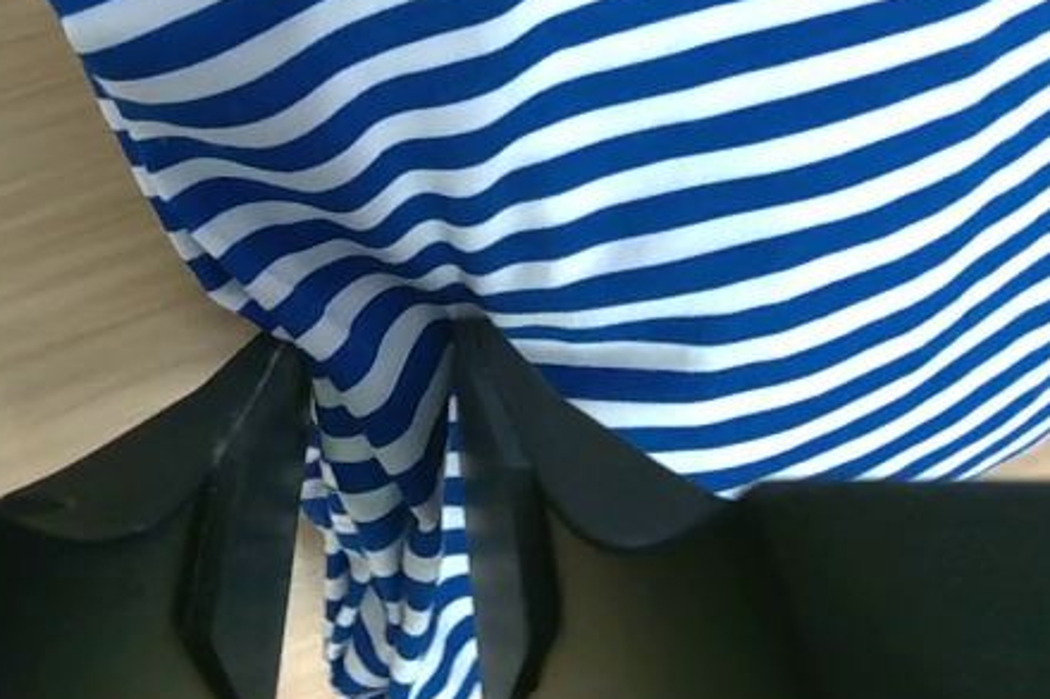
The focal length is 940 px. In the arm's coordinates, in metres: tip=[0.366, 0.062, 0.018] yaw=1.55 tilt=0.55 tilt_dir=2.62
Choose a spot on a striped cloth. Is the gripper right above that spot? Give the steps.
Striped cloth: pixel (683, 29)
Going straight down, the gripper lands at: (375, 345)
Gap right in the image ≈ 0.042 m
Gap up in the image ≈ 0.050 m
Image right, in the arm's axes = (cos(yaw), sin(yaw)) = (cos(1.55), sin(1.55)) = (0.021, 1.000)
Image up, in the arm's axes = (-sin(yaw), cos(yaw)) = (-1.000, 0.021)
Move = gap right × image right + gap up × image up = 0.042 × (0.021, 1.000) + 0.050 × (-1.000, 0.021) = (-0.049, 0.043) m
New position = tip + move = (0.366, 0.062) + (-0.049, 0.043) = (0.317, 0.105) m
Distance to move = √((-0.049)² + 0.043²) = 0.065 m
Lined up (within 0.02 m)? 0.065 ≥ 0.02, so no
